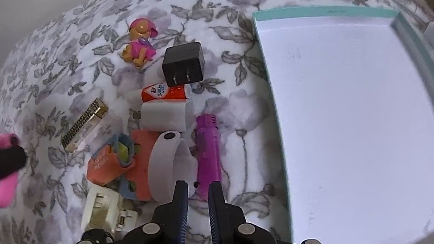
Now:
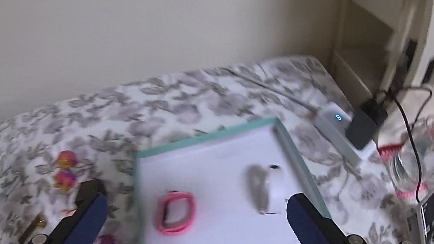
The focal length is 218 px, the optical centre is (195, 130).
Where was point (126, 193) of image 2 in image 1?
[234, 63]
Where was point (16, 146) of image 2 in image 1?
[65, 38]
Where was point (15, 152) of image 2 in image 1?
[64, 43]
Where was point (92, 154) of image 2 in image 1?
[178, 23]
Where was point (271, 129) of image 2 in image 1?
[391, 24]
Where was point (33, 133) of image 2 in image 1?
[89, 20]
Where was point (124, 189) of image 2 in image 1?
[231, 58]
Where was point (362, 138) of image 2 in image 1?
out of view
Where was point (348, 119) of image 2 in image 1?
out of view
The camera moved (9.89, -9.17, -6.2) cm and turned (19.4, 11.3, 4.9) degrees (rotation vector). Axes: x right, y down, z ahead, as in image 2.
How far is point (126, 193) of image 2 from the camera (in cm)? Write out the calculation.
Same point in image 1: (234, 63)
Lens distortion: too large to triangulate
Estimated depth ~ 31.2 cm
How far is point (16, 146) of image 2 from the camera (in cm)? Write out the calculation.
Same point in image 1: (65, 38)
Lens distortion: too large to triangulate
Estimated depth ~ 43.7 cm
